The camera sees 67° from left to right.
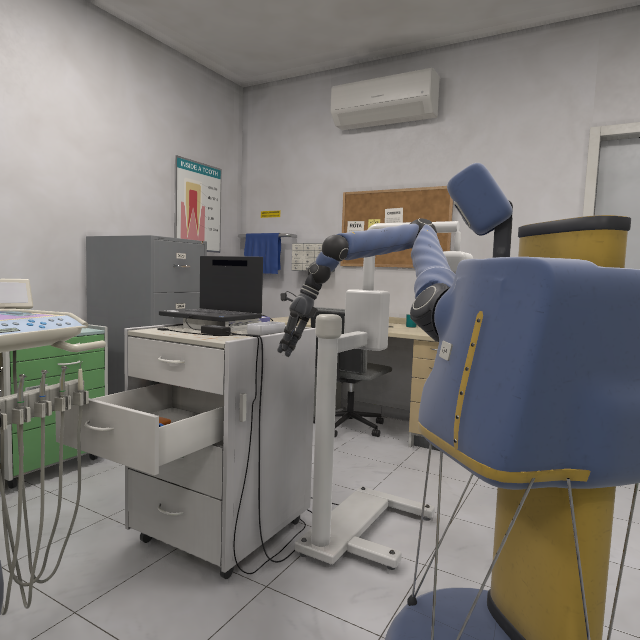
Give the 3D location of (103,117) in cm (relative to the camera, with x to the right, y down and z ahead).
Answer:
(-144.5, -135.1, 319.9)

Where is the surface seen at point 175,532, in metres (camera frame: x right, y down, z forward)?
(-0.539, 0.793, 1.789)

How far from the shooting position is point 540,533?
1.150 meters

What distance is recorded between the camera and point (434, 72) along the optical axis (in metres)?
3.374

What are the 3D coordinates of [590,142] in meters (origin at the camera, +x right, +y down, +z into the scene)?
(1.713, -1.124, 3.036)

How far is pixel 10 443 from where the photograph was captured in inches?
91.39

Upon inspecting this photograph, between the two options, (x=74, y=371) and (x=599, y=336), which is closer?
(x=599, y=336)

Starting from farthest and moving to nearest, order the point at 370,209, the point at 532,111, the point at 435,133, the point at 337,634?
1. the point at 370,209
2. the point at 435,133
3. the point at 532,111
4. the point at 337,634

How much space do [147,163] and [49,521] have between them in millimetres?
2489

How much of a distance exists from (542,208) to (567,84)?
2.586 feet

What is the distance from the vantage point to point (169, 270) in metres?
2.976

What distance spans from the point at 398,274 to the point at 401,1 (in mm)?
1792

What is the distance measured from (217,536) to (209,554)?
86 millimetres

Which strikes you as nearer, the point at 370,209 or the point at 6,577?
the point at 6,577

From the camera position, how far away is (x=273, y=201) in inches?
168.97

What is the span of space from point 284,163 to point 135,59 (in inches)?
53.97

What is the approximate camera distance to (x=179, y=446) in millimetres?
1501

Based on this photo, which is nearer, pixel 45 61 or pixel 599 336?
pixel 599 336

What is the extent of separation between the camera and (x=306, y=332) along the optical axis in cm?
202.5

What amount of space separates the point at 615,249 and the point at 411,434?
7.662 feet

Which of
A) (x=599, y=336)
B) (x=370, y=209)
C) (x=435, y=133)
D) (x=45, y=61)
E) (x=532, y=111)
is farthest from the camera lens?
(x=370, y=209)

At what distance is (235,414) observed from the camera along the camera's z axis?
1.656 meters

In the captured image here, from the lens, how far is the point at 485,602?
54.32 inches
